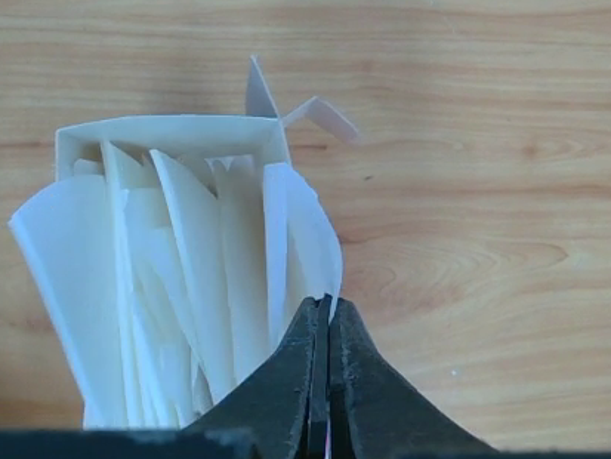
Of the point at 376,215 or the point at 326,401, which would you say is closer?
the point at 326,401

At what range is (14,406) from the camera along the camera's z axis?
273 mm

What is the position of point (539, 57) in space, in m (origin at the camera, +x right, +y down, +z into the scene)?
(0.116, -0.086, 0.313)

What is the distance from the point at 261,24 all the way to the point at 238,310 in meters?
0.17

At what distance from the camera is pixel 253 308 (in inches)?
6.84

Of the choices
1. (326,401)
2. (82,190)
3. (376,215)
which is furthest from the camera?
(376,215)

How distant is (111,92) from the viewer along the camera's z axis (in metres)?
0.28

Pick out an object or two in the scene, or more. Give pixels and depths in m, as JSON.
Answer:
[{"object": "outermost coffee filter", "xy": [304, 245], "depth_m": 0.160}]

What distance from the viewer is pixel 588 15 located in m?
0.32

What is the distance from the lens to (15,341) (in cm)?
27.4

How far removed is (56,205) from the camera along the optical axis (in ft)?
0.49

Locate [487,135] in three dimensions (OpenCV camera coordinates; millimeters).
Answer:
(88, -46, 307)

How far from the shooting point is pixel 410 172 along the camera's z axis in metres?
0.30

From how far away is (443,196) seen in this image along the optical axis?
30.3 cm

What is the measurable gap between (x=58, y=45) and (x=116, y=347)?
0.17 meters

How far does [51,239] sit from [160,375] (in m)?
0.05

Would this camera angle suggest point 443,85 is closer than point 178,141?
No
